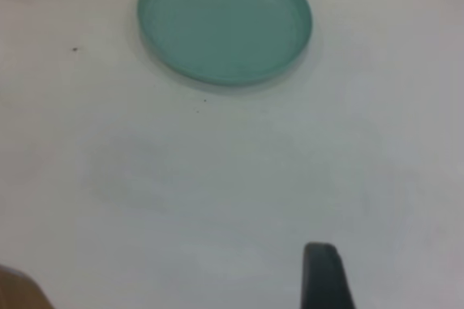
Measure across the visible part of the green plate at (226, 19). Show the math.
Actual size ~ 20.1 cm
Opposite edges: (139, 21), (311, 21)
Size in pixels = 311 - 139 = 172 px
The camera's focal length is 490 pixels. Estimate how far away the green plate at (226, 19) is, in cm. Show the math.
Depth = focal length * actual size / size in pixels = 490 * 20.1 / 172 = 57.3 cm
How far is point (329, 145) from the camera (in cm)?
51.2
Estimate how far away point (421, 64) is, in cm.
58.3
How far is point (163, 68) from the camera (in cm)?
54.5
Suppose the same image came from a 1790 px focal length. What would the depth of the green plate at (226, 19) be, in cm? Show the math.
Depth = focal length * actual size / size in pixels = 1790 * 20.1 / 172 = 209.2 cm
